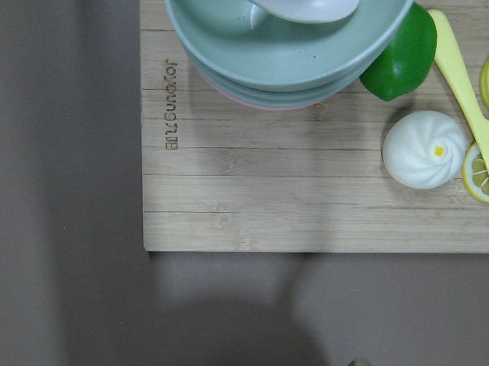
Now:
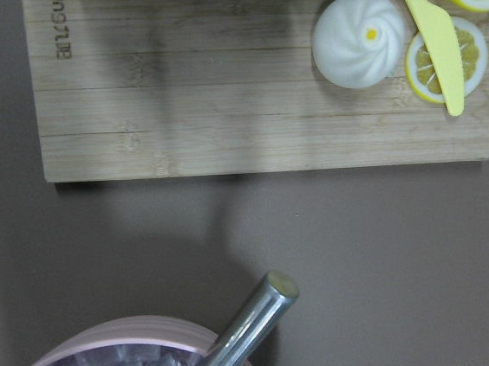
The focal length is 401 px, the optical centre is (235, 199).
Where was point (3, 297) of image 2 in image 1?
[93, 345]
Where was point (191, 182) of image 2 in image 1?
[266, 255]
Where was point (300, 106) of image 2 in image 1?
[368, 199]
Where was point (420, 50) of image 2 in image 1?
[476, 158]
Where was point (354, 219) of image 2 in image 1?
[408, 296]
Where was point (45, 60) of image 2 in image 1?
[155, 149]
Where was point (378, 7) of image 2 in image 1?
[445, 127]
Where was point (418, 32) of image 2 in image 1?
[475, 142]
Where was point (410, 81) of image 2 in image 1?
[466, 183]
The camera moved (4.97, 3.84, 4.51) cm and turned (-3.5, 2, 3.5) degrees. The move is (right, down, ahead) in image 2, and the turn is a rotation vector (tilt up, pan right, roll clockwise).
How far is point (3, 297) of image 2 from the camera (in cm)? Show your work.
Match in image 1: (93, 345)
Lens distortion: small
With the camera's turn undone = (93, 345) rotated by (3.5, -2, -3.5) degrees = (89, 328)
Disparity in x = 89 − 3 = 86 px
Pixels from centre = 89 − 235 = -146 px
Depth = (focal length × move right − pixels from centre × move ahead) ÷ disparity = (401 × 4.97 − (-146) × 4.51) ÷ 86 = (1992.97 − (-658.46)) ÷ 86 = 2651.43 ÷ 86 = 30.8 cm
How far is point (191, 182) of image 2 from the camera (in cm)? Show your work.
Match in image 1: (266, 255)
Lens distortion: small
With the camera's turn undone = (266, 255) rotated by (3.5, -2, -3.5) degrees = (254, 229)
Disparity in x = 254 − 191 = 63 px
Pixels from centre = 254 − 235 = 19 px
Depth = (focal length × move right − pixels from centre × move ahead) ÷ disparity = (401 × 4.97 − 19 × 4.51) ÷ 63 = (1992.97 − 85.69) ÷ 63 = 1907.28 ÷ 63 = 30.3 cm
